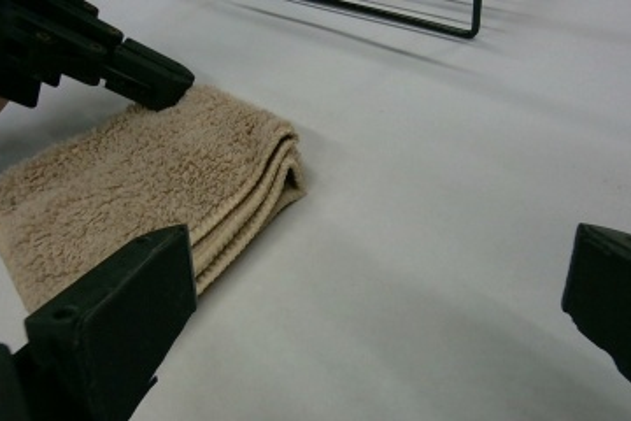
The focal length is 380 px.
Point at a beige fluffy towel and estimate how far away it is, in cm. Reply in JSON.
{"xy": [191, 164], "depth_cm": 17.7}
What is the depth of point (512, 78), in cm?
18.9
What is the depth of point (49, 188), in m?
0.190
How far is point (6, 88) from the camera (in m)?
0.194
